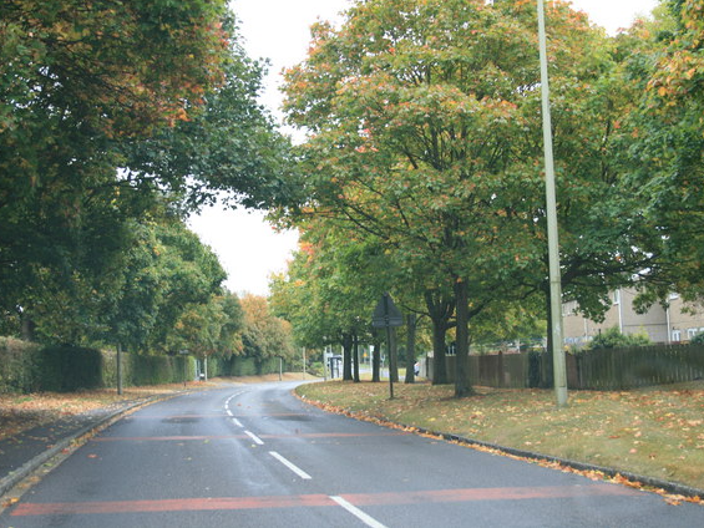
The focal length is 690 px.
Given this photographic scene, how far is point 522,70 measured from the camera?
1817cm

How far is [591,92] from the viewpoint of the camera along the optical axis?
1752 centimetres

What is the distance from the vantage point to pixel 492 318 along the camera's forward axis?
30592 mm

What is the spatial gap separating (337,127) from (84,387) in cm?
2330

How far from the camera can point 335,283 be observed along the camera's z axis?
30904mm

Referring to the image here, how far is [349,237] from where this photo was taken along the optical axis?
70.8 ft

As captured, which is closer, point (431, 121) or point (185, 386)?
point (431, 121)

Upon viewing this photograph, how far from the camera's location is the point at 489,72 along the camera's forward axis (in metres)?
17.8

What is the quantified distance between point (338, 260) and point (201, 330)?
110 feet

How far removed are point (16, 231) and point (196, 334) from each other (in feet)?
134

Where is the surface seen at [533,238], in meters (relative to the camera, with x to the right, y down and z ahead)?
(4.83, -0.68, 18.34)

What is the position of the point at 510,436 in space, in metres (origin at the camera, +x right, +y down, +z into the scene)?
(3.03, 3.31, 13.25)

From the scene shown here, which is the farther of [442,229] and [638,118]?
[442,229]

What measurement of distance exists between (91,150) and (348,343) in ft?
131

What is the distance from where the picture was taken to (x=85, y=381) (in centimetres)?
3535

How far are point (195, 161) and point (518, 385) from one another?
17.7 metres

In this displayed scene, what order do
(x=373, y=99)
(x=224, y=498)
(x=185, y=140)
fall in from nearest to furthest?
1. (x=224, y=498)
2. (x=185, y=140)
3. (x=373, y=99)

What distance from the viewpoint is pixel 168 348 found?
58.6 meters

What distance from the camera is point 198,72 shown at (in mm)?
11619

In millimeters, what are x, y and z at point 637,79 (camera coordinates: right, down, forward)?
(6228, -4038, 15054)

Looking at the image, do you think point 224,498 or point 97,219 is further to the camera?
point 97,219

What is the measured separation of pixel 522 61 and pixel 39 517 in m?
15.9

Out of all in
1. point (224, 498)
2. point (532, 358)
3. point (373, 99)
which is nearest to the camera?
point (224, 498)
